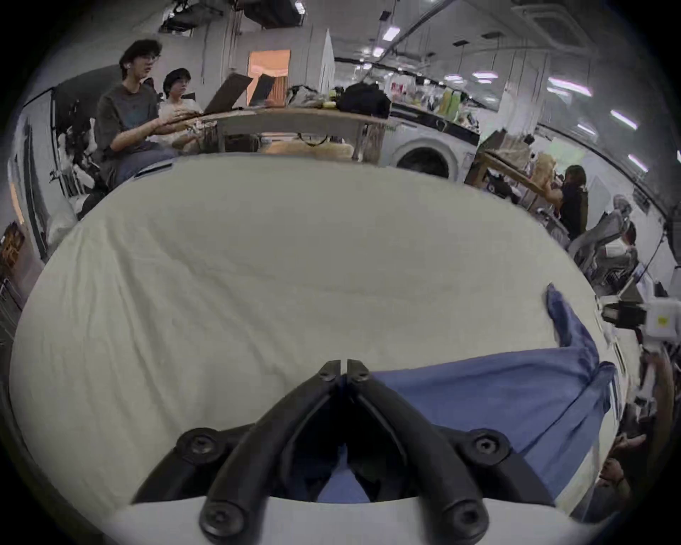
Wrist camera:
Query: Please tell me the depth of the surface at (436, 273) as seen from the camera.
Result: 285 millimetres
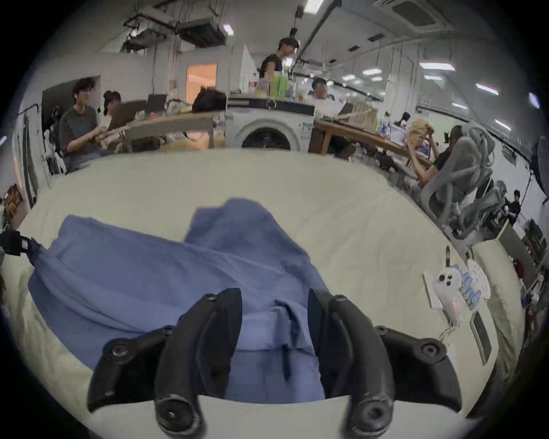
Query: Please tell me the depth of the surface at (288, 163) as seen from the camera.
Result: 615 millimetres
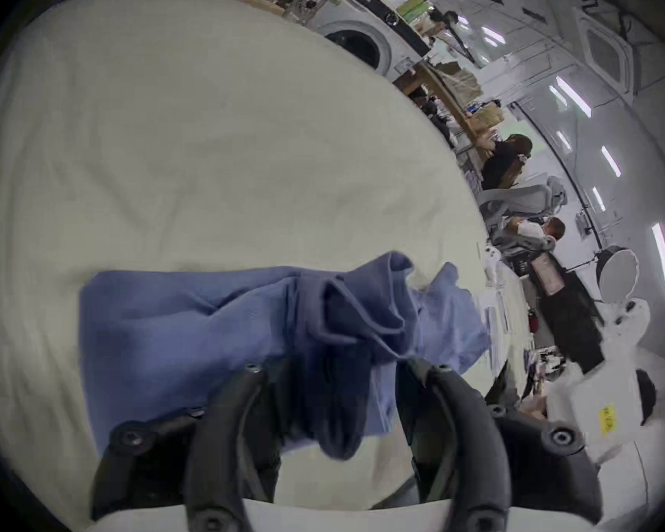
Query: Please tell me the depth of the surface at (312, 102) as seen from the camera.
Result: 257 millimetres
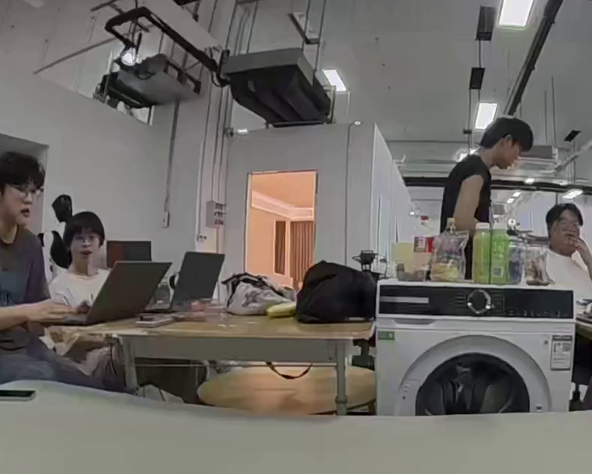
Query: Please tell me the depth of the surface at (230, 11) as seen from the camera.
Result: 5988 millimetres
